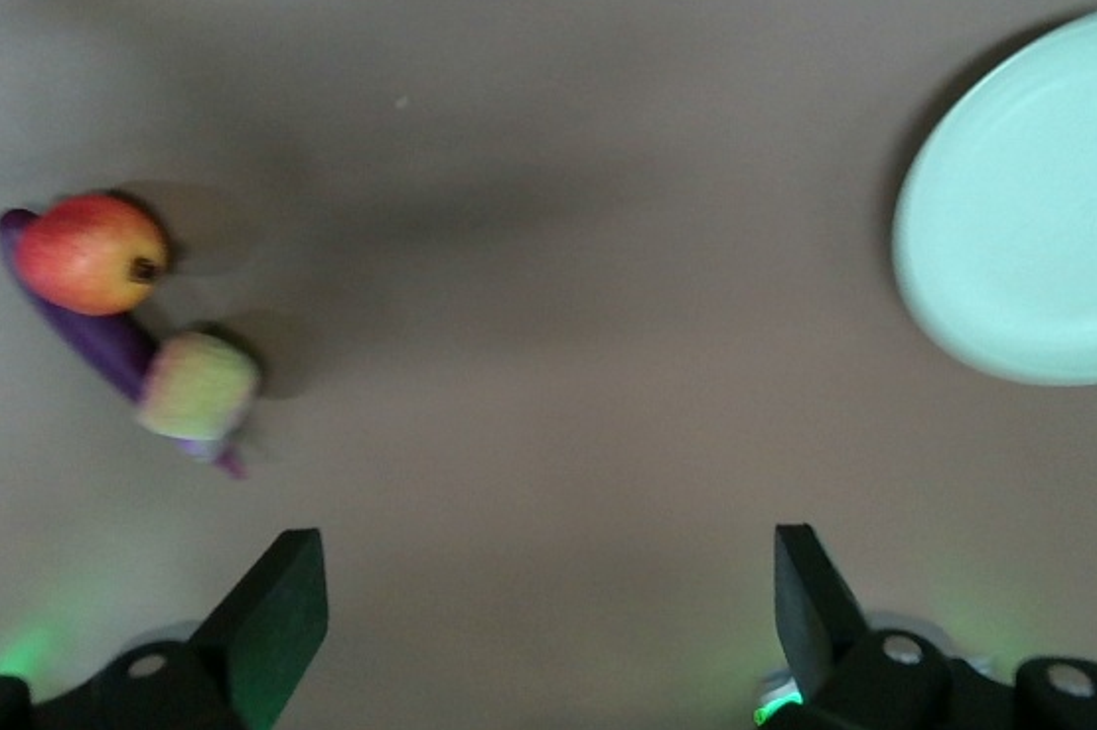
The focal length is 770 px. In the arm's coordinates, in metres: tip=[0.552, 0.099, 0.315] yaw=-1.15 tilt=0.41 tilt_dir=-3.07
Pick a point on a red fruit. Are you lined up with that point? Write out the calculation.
Red fruit: pixel (89, 257)
Going straight down, the gripper lands at: (655, 105)
Offset right in the image ≈ -0.341 m
Offset up in the image ≈ -0.087 m
Image right, in the arm's axes = (cos(yaw), sin(yaw)) = (cos(-1.15), sin(-1.15)) = (0.408, -0.913)
Image up, in the arm's axes = (-sin(yaw), cos(yaw)) = (0.913, 0.408)
Move = offset right × image right + offset up × image up = -0.341 × (0.408, -0.913) + (-0.087) × (0.913, 0.408) = (-0.219, 0.276) m
Target = tip + move = (0.552, 0.099) + (-0.219, 0.276) = (0.333, 0.375) m
Length of the move = √((-0.219)² + 0.276²) = 0.352 m
Lined up (within 0.02 m)? 0.352 ≥ 0.02, so no
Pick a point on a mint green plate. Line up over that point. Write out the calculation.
Mint green plate: pixel (1062, 214)
Going straight down, the gripper lands at: (655, 105)
Offset right in the image ≈ 0.235 m
Offset up in the image ≈ -0.055 m
Image right, in the arm's axes = (cos(yaw), sin(yaw)) = (cos(-1.15), sin(-1.15)) = (0.408, -0.913)
Image up, in the arm's axes = (-sin(yaw), cos(yaw)) = (0.913, 0.408)
Move = offset right × image right + offset up × image up = 0.235 × (0.408, -0.913) + (-0.055) × (0.913, 0.408) = (0.046, -0.237) m
Target = tip + move = (0.552, 0.099) + (0.046, -0.237) = (0.598, -0.138) m
Length of the move = √(0.046² + (-0.237)²) = 0.241 m
Already lined up (within 0.02 m)? 0.241 ≥ 0.02, so no
